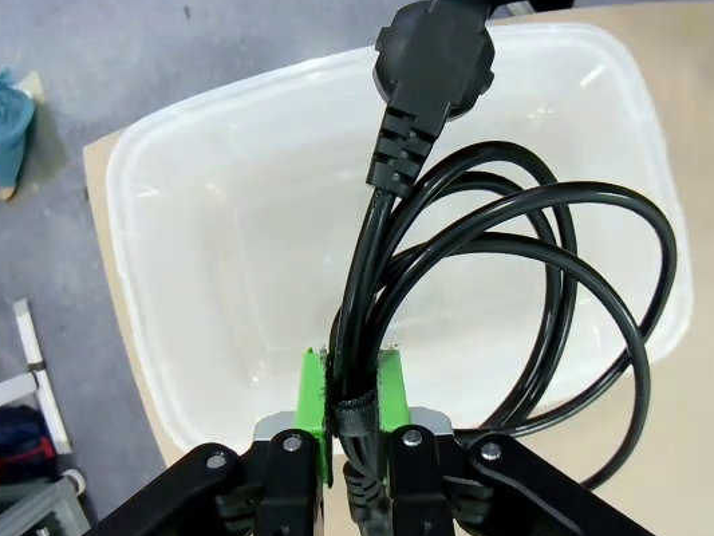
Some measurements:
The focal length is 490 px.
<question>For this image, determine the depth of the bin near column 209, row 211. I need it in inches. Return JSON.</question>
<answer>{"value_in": 13.4}</answer>
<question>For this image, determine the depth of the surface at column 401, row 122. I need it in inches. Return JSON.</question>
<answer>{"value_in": 4.3}</answer>
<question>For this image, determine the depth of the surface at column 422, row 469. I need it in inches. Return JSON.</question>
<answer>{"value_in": 3.8}</answer>
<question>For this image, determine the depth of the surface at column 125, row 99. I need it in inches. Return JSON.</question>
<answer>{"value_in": 49.5}</answer>
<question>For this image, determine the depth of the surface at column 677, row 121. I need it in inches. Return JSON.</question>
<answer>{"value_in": 14.2}</answer>
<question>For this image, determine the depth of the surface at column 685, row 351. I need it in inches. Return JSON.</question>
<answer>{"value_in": 14.4}</answer>
